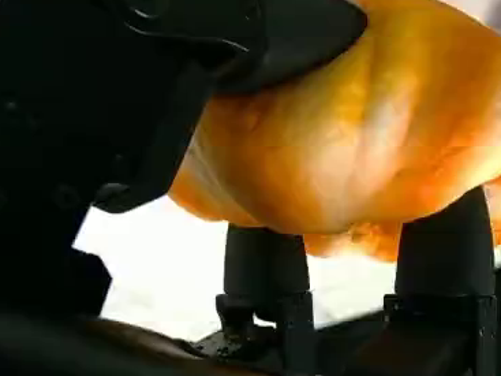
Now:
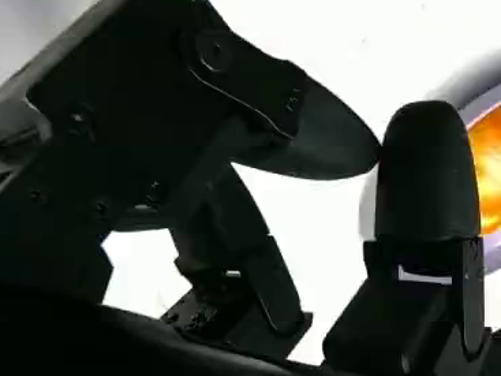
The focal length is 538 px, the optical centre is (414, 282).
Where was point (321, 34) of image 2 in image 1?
out of view
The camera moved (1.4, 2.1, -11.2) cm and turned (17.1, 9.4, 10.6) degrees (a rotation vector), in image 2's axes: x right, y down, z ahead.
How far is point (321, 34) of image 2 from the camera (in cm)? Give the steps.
Match in image 1: out of view, so can't triangulate
Depth by eye ≈ 22.6 cm
